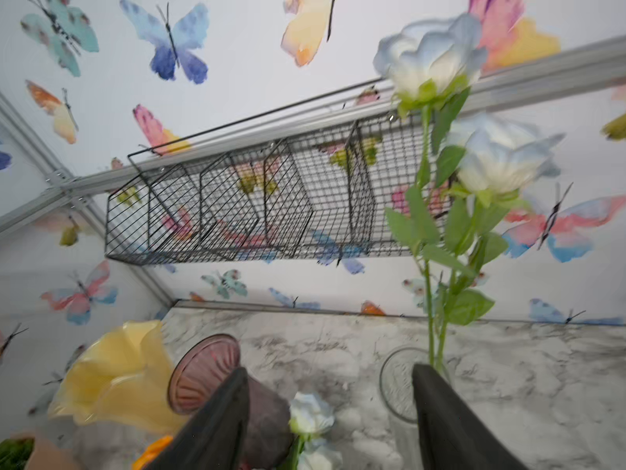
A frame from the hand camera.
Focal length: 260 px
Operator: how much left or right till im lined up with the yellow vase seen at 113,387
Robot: 27.9 cm left
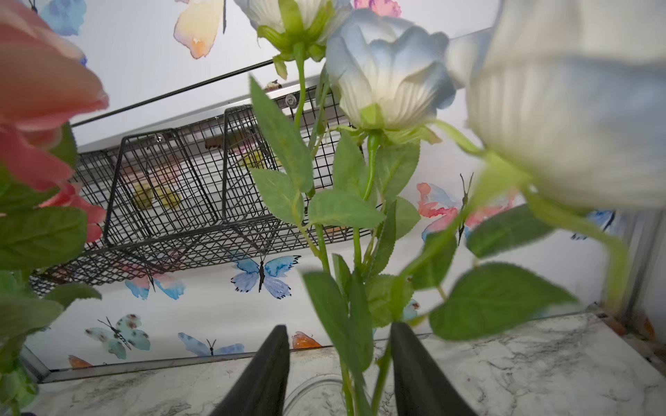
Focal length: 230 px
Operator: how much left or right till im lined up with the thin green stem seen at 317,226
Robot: 1.2 cm left
